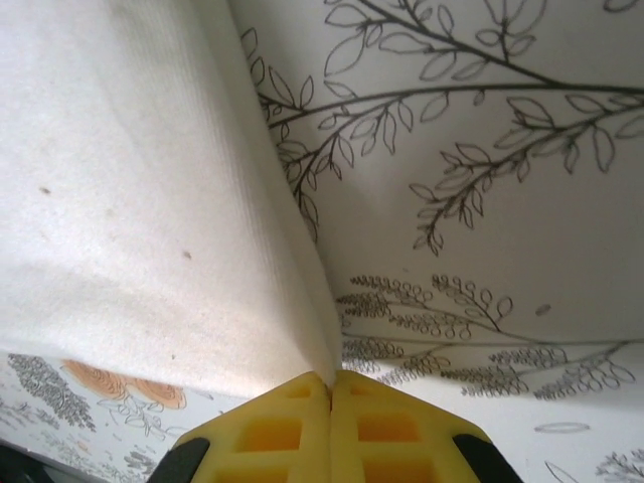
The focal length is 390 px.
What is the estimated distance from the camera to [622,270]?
0.218 ft

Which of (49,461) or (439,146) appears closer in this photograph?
(439,146)

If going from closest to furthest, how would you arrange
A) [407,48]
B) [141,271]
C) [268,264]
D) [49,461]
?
[407,48] < [268,264] < [141,271] < [49,461]

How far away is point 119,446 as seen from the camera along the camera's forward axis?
0.21 m

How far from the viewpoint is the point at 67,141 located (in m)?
0.10

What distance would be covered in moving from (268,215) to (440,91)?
4.0cm

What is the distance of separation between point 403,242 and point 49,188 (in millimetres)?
96

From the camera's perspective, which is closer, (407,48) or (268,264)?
(407,48)

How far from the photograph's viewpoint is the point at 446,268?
8.0 cm

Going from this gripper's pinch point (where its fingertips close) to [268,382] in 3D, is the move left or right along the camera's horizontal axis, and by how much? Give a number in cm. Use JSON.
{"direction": "left", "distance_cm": 1.7}

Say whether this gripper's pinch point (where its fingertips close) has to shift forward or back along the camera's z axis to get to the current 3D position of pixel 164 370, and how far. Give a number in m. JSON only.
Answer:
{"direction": "forward", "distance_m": 0.039}

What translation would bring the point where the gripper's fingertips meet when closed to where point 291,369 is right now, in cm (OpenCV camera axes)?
(-1.0, -0.2, 0.9)

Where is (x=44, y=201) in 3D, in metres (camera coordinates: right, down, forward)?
(-0.080, -0.011, 0.110)

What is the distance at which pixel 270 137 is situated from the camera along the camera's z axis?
0.08 meters

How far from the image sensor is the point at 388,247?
82 millimetres

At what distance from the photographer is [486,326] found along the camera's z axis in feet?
0.27

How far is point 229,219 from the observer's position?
0.08 metres

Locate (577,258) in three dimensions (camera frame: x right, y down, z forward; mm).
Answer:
(44, 3, 68)

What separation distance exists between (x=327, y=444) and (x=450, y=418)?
2.3cm

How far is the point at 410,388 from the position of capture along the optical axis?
0.331ft

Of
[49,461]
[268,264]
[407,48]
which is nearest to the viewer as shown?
[407,48]

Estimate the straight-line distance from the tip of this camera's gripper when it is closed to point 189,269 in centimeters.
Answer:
4.6

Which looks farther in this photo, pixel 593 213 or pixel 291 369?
pixel 291 369

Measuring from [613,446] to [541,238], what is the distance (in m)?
0.05

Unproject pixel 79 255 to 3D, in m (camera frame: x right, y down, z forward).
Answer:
(-0.073, 0.004, 0.116)

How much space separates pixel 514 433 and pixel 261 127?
9.2 centimetres

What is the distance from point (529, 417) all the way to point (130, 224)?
10.8cm
